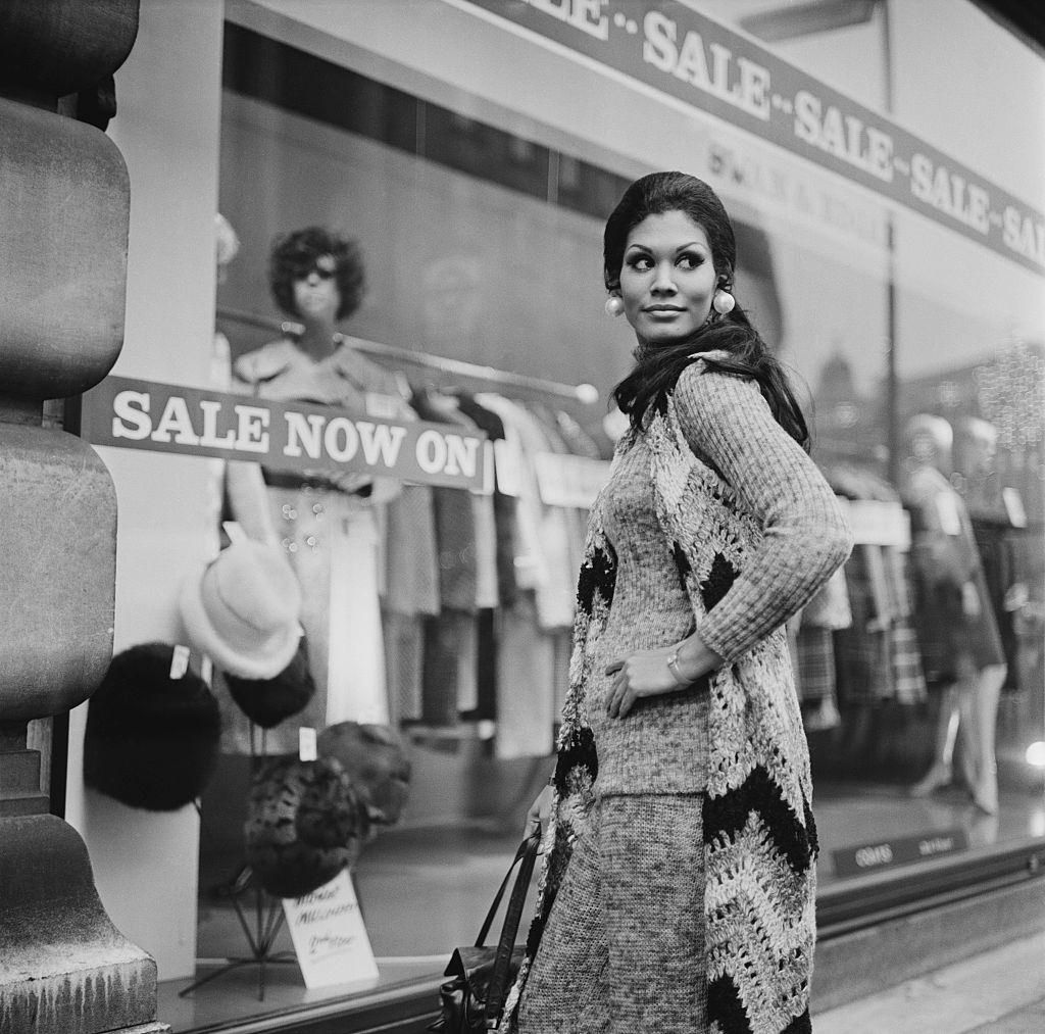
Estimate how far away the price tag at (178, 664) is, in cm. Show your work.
Opposite edges: (182, 646), (177, 680)
Real span ≈ 9.0 cm
Apparent span = √((182 − 177)² + (680 − 646)²) = 34 px
Focal length ≈ 1380 px
Distance = focal length × real span ÷ apparent span = 1380 × 9.0 ÷ 34 = 365.3 cm
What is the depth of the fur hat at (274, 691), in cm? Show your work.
Opposite edges: (231, 698), (310, 661)
Real span ≈ 24.6 cm
Apparent span = √((310 − 231)² + (698 − 661)²) = 87 px
Distance = focal length × real span ÷ apparent span = 1380 × 24.6 ÷ 87 = 390.2 cm
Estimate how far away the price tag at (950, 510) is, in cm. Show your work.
Opposite edges: (945, 490), (952, 536)
Real span ≈ 22.4 cm
Apparent span = √((952 − 945)² + (536 − 490)²) = 47 px
Distance = focal length × real span ÷ apparent span = 1380 × 22.4 ÷ 47 = 657.7 cm
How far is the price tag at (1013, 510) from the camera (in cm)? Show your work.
Opposite edges: (1007, 487), (1021, 528)
Real span ≈ 22.3 cm
Apparent span = √((1021 − 1007)² + (528 − 487)²) = 43 px
Distance = focal length × real span ÷ apparent span = 1380 × 22.3 ÷ 43 = 715.7 cm
